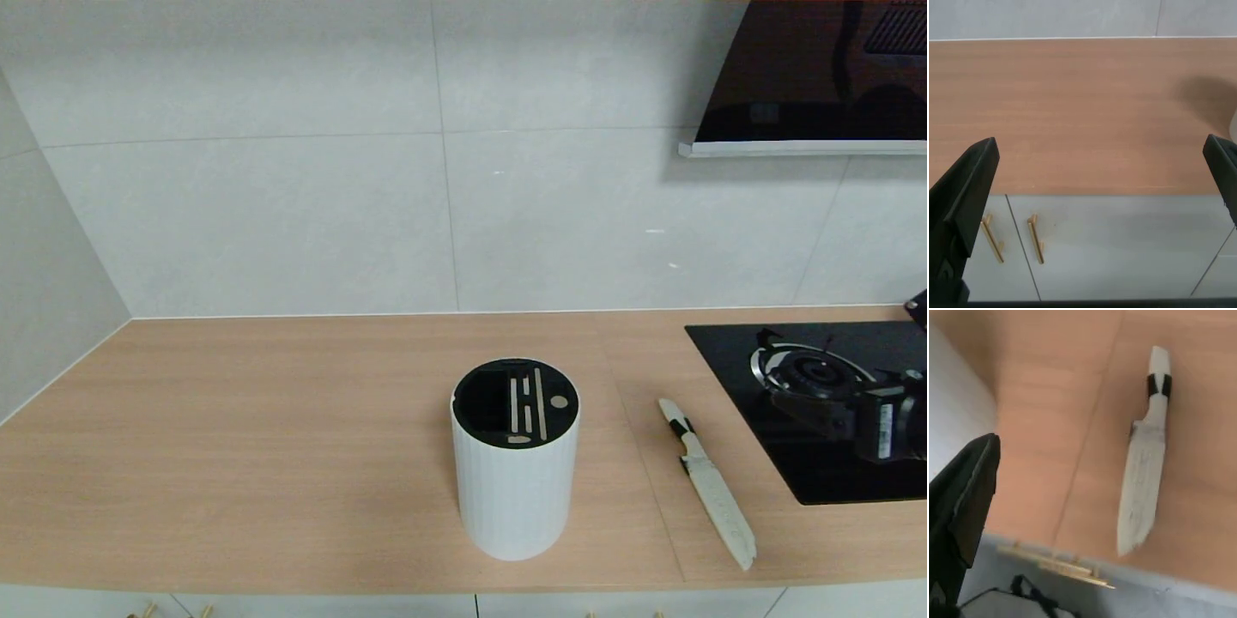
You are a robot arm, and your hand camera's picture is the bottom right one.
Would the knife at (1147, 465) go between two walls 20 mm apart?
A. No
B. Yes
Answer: A.
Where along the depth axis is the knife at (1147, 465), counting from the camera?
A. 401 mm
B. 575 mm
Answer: A.
